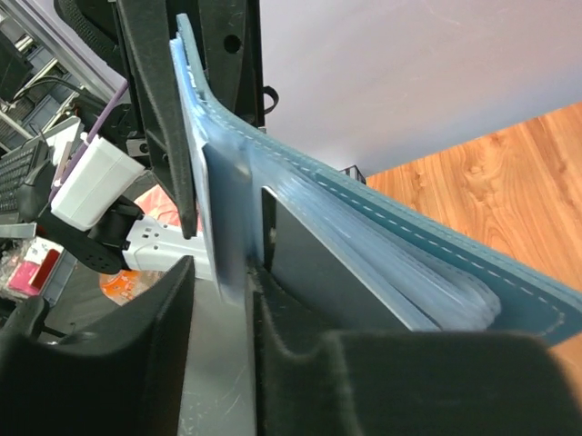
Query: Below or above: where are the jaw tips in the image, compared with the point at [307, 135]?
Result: Below
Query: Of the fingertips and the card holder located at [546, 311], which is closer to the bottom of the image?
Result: The card holder located at [546, 311]
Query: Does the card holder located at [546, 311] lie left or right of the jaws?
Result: Right
